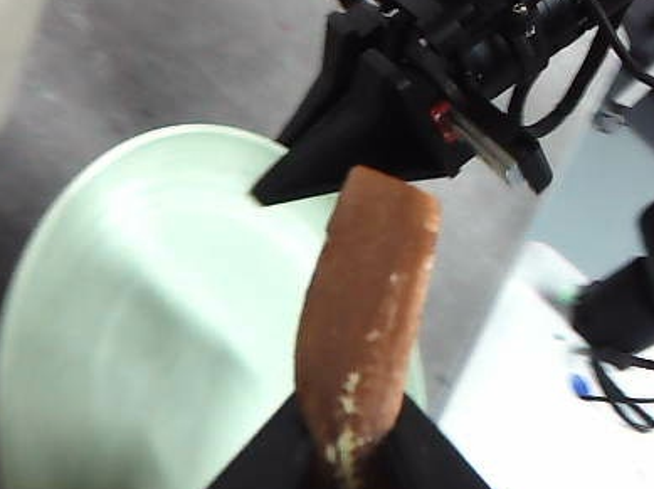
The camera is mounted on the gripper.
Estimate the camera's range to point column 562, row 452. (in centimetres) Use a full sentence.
Point column 562, row 452 is at a depth of 49.9 cm.
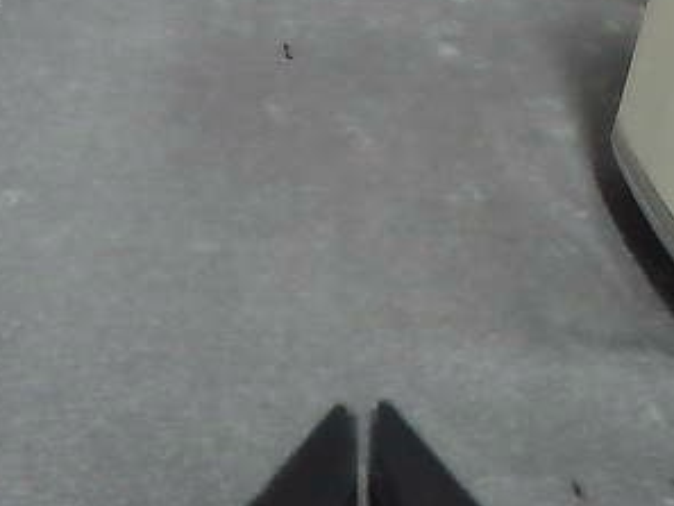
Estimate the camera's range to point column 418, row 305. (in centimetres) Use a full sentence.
Point column 418, row 305 is at a depth of 33.7 cm.
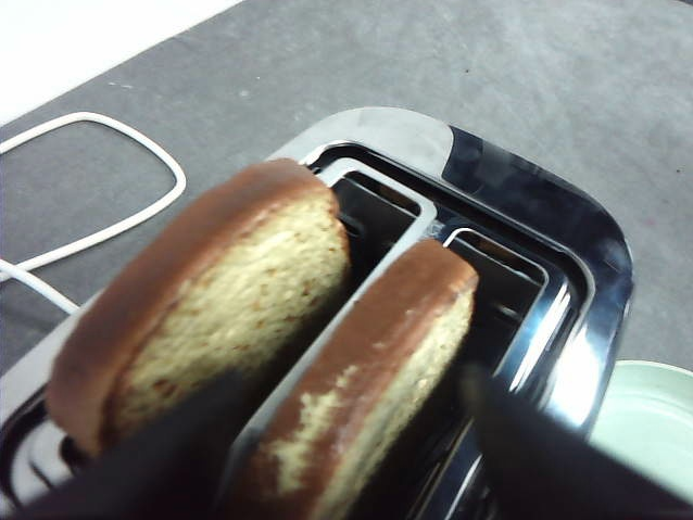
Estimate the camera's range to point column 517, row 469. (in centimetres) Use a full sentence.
Point column 517, row 469 is at a depth of 8.9 cm.
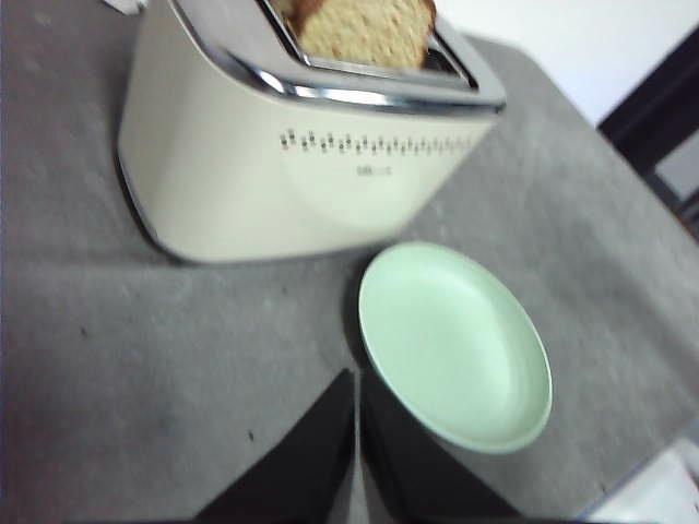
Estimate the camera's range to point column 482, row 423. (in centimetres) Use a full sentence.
Point column 482, row 423 is at a depth of 41.5 cm.
